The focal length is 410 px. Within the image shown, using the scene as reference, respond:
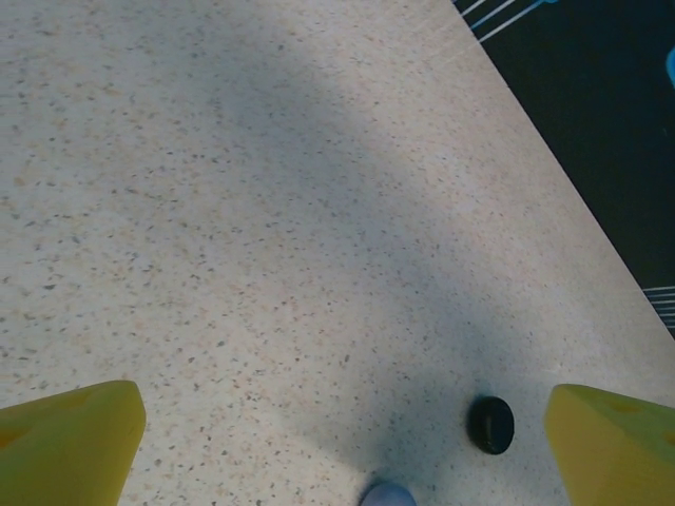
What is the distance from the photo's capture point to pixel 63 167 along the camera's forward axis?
0.683ft

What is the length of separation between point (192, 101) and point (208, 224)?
0.257 feet

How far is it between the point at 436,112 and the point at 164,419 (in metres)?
0.353

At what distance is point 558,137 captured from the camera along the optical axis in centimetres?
53.2

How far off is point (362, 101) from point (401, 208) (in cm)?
9.6

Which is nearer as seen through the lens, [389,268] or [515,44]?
[389,268]

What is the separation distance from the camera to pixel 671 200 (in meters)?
0.534

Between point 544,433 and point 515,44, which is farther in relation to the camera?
point 515,44

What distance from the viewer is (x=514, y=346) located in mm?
425

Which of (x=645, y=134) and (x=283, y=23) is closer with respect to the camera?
(x=283, y=23)

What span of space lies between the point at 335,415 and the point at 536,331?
0.284m

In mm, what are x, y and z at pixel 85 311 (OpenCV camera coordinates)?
(-126, 30, 204)

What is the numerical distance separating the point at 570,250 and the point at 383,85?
0.349 meters

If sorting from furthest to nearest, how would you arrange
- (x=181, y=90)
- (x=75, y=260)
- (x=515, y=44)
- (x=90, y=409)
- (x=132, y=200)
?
(x=515, y=44) → (x=181, y=90) → (x=132, y=200) → (x=75, y=260) → (x=90, y=409)

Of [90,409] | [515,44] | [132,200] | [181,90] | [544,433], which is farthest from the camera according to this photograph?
[515,44]

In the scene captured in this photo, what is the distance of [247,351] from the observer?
25.2 centimetres

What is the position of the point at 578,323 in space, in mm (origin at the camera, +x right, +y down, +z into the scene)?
(308, 90, 521)

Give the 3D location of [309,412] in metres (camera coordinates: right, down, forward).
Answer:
(-0.018, 0.106, 0.271)

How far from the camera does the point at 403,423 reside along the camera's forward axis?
1.045 feet

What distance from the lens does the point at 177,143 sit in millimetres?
246

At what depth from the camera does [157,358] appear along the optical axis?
22.1cm

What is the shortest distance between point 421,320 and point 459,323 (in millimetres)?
52

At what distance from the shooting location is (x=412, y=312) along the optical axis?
343 mm
